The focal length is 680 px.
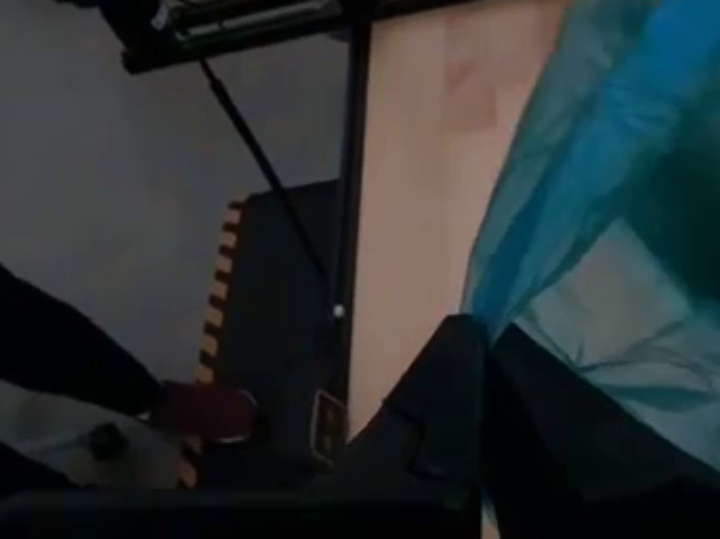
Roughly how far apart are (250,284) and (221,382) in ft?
0.68

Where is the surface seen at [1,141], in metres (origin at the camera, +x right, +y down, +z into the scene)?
(-1.016, -0.365, 1.984)

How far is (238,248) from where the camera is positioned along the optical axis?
1452 mm

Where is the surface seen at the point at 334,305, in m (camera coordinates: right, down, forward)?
(-0.018, 0.027, 0.530)

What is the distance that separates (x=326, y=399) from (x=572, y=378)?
1.246ft

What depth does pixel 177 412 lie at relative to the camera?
1229mm

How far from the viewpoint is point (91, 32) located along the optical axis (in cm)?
212.2

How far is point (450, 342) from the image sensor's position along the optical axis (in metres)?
0.09

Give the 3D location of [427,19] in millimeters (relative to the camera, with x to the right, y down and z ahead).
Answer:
(66, -244, 653)

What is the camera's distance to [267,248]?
142.3 cm

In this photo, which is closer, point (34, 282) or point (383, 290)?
point (383, 290)

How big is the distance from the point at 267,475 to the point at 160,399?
9.34 inches

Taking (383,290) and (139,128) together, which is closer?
(383,290)

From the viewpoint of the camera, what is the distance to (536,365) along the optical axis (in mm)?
85

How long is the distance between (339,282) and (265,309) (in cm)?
82.6

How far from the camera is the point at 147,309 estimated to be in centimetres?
149.2

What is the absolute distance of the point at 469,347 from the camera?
3.61 inches

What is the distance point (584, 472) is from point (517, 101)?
0.54 metres

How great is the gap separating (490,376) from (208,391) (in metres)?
1.21

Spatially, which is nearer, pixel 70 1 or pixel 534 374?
pixel 534 374

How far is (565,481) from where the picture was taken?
61 millimetres

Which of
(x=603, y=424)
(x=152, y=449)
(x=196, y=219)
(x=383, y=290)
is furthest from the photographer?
(x=196, y=219)

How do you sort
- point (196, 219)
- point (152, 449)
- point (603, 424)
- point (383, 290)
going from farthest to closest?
point (196, 219), point (152, 449), point (383, 290), point (603, 424)
